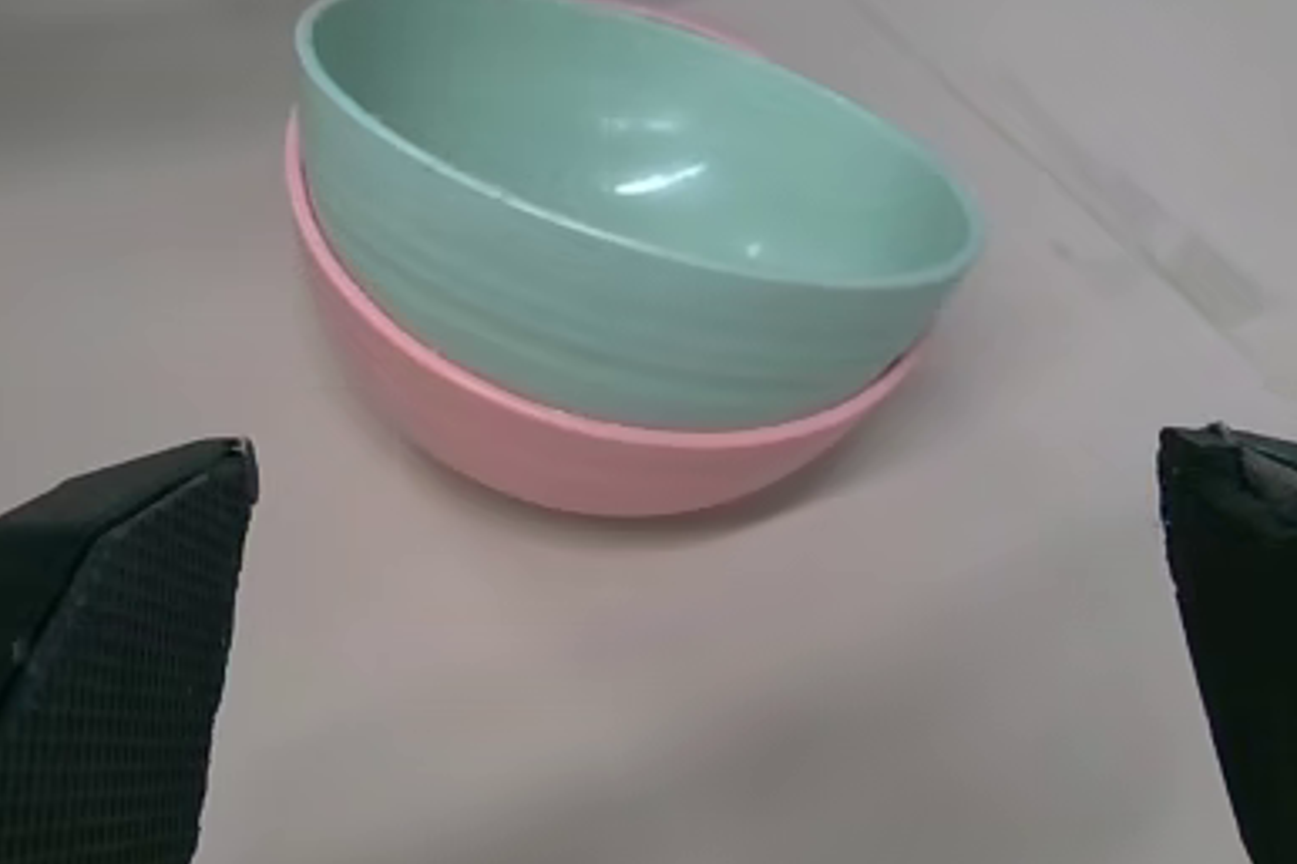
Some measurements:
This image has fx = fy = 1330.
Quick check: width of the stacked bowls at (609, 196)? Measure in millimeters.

about 116 mm

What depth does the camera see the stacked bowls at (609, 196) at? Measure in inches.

about 12.6 in

